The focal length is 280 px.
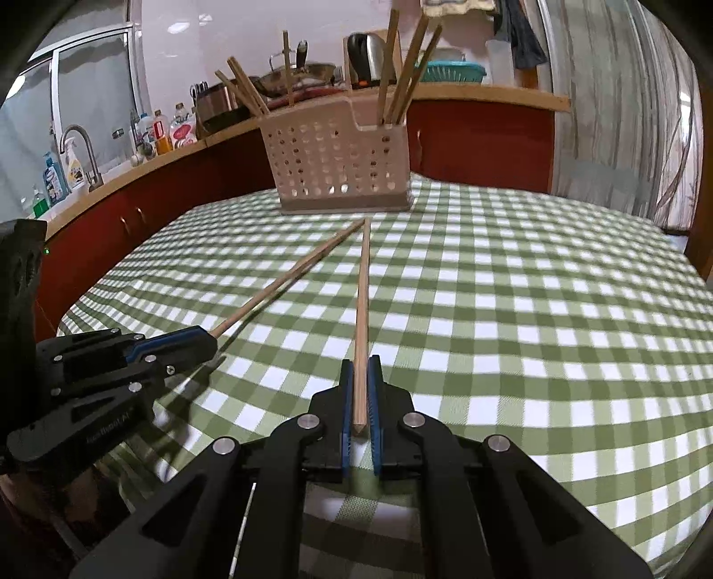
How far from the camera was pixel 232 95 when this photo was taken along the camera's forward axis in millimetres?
778

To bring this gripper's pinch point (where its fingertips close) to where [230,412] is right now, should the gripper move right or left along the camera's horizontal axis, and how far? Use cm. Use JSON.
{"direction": "left", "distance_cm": 7.4}

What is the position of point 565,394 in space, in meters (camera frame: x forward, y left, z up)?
(0.108, -0.110, -0.050)

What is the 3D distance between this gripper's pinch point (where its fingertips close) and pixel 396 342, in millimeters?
39

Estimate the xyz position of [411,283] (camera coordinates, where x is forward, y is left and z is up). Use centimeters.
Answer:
(20.3, -4.0, 1.3)

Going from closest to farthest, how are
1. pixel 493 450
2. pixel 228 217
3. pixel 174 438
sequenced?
pixel 493 450 → pixel 174 438 → pixel 228 217

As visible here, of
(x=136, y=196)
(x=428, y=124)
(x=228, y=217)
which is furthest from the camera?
(x=136, y=196)

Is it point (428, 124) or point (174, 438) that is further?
point (428, 124)

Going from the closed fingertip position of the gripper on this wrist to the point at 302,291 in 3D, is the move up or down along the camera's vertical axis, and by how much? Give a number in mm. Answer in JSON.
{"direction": "up", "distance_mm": 44}

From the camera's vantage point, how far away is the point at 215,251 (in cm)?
31.8

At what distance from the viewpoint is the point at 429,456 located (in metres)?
0.063

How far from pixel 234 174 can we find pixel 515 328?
1.000 meters

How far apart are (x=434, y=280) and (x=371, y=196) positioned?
162 mm

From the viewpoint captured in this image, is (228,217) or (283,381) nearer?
(283,381)

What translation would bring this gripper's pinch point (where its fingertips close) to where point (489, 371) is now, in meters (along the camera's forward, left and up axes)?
(0.002, -0.069, -0.002)

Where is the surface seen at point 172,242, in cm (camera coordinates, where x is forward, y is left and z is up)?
(40.1, 33.6, 10.6)

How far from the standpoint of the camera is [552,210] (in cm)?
28.5

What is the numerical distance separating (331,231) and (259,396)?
0.206 metres

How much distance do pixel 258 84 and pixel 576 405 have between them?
1.178 meters

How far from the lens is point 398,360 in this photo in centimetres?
14.8

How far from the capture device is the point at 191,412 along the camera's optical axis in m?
0.135

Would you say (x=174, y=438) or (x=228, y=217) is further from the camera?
(x=228, y=217)

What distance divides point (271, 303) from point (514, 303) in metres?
0.182

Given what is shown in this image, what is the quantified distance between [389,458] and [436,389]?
0.232 feet

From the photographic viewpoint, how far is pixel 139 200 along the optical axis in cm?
60.4

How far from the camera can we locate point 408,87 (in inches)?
8.23

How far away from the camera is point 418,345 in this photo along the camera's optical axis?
0.511 ft
